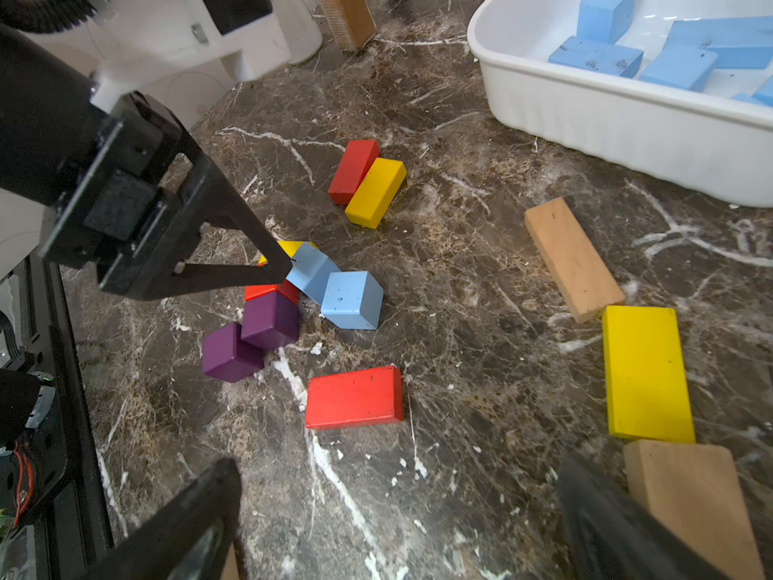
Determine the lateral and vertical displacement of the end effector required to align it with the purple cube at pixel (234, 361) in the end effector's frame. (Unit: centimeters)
11.8 left, 5.8 down
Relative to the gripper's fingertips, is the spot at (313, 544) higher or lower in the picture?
Lower
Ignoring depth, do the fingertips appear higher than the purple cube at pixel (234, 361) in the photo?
No
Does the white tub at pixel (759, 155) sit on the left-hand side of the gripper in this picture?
No
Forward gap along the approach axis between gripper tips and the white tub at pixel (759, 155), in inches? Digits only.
4.0
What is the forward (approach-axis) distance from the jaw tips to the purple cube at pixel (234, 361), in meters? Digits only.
0.121
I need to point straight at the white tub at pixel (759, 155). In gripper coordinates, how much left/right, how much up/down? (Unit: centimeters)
16.9 right, 7.2 up
